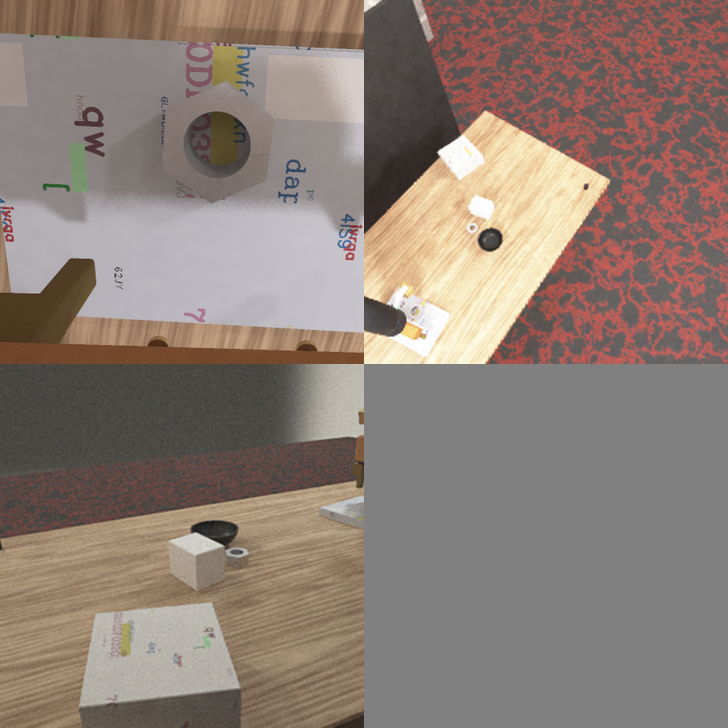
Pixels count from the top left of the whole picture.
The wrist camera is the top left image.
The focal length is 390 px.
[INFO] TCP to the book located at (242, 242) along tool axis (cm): 3.0
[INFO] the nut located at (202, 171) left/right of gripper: left
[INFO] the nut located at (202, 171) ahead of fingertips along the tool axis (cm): 1.5
